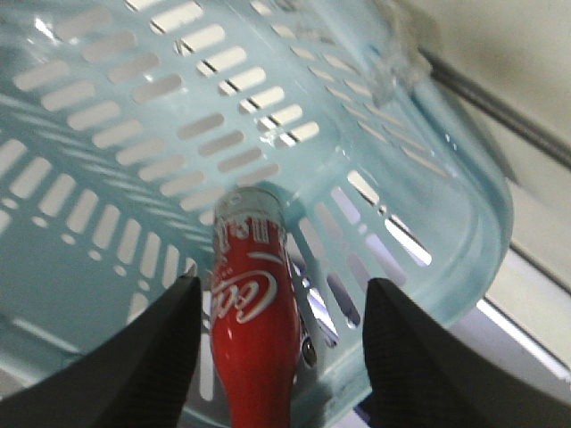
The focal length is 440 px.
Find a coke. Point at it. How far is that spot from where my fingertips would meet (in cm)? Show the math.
Where the fingertips would meet: at (285, 310), depth: about 12.0 cm
Coke: at (254, 316), depth: about 23.7 cm
Forward = object depth - fingertip depth = 23.7 - 12.0 = 11.7 cm
Right of the fingertips: about -1.7 cm
Down from the fingertips: about 3.3 cm
Straight-line distance = sqrt(forward^2 + right^2 + down^2) = sqrt(11.7^2 + (-1.7)^2 + 3.3^2) = 12.3 cm
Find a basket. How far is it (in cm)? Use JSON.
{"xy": [144, 107], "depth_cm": 30.7}
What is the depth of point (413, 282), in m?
0.226
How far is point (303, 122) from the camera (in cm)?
32.0
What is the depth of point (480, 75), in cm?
19.1
